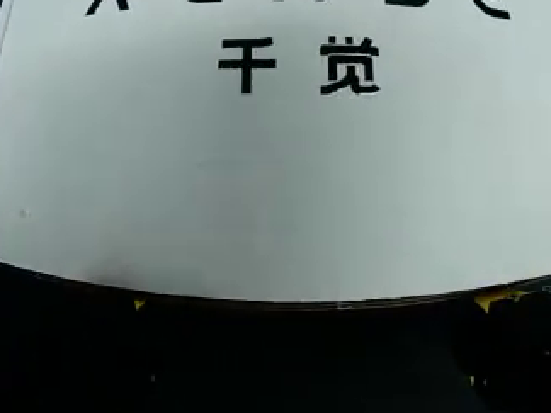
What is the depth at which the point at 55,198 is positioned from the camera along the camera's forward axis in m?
0.08

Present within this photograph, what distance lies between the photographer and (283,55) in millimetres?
74

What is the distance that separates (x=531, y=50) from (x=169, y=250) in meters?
0.10

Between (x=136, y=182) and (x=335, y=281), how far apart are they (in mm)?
48

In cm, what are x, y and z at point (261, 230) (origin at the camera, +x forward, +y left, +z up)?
(7.5, 0.3, -0.5)

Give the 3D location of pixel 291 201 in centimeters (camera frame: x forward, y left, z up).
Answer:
(7.5, -0.3, 0.1)

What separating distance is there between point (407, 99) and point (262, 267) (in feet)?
0.16

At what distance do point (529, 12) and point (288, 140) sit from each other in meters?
0.08

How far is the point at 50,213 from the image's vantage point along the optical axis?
7.7cm

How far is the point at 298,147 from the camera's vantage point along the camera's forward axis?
74 millimetres

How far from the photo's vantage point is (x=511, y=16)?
70mm

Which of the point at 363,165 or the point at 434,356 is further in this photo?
the point at 434,356

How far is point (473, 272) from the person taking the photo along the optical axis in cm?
7.4

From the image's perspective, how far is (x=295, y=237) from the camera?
0.07 meters

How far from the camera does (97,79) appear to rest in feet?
0.25

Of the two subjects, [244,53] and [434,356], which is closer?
[244,53]

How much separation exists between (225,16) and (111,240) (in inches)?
2.29

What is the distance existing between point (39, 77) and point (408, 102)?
94 millimetres

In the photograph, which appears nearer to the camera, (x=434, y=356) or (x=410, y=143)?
(x=410, y=143)

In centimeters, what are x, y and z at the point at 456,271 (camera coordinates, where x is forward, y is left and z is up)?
(7.4, -4.1, -1.6)

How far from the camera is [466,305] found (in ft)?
0.27
